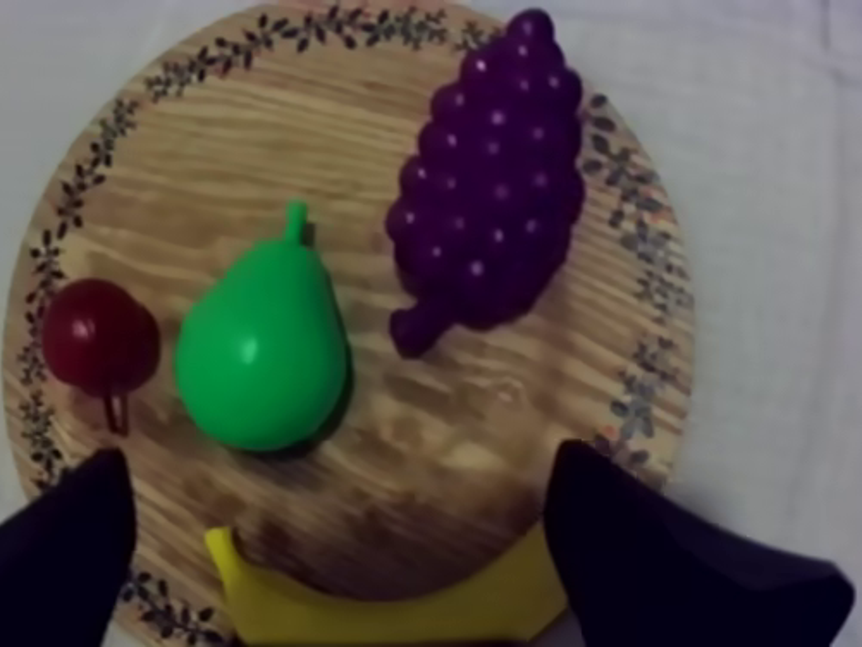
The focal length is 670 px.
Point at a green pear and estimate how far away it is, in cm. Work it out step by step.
Location: (262, 345)
Edge pixels: (230, 265), (291, 446)
Apparent span = √((291 − 230)² + (446 − 265)²) = 191 px
Real span ≈ 7.3 cm
Depth = focal length × real span / apparent span = 670 × 7.3 / 191 = 25.6 cm
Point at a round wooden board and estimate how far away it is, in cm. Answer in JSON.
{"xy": [188, 154], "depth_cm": 32.7}
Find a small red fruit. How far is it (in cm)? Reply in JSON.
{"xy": [98, 336], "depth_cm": 27.5}
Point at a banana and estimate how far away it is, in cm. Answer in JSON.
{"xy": [393, 610], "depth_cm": 22.4}
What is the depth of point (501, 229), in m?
0.229
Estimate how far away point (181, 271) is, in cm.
31.8
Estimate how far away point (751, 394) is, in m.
0.231
